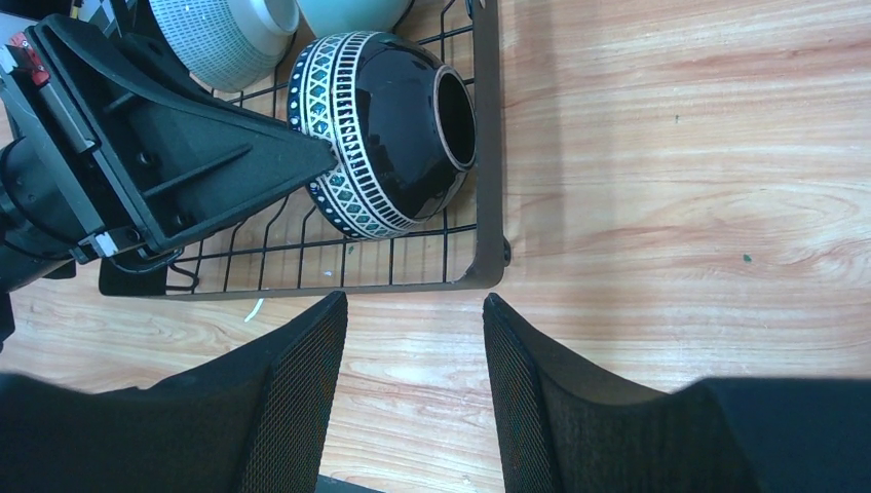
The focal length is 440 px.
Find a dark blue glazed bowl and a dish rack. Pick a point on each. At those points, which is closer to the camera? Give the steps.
Dark blue glazed bowl: pixel (379, 100), depth ≈ 19.1 cm
Dish rack: pixel (282, 256), depth ≈ 34.2 cm
Depths: 19.1 < 34.2
Closer: dark blue glazed bowl
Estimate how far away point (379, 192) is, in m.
0.202
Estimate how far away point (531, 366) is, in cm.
8.4
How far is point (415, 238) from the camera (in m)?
0.294
